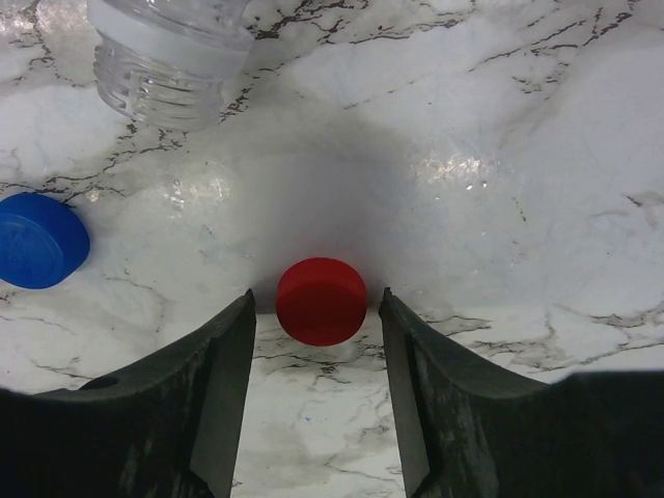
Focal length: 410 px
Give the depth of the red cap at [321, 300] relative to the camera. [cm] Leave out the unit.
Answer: 13.8
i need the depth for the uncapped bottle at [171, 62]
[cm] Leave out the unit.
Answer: 7.6
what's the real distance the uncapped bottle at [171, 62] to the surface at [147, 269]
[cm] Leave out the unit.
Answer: 8.8
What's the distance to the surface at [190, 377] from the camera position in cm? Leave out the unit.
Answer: 8.3
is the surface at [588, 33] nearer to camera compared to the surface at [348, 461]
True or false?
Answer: true
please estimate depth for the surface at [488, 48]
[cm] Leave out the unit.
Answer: 11.0
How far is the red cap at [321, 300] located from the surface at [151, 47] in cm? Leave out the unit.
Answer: 8.9
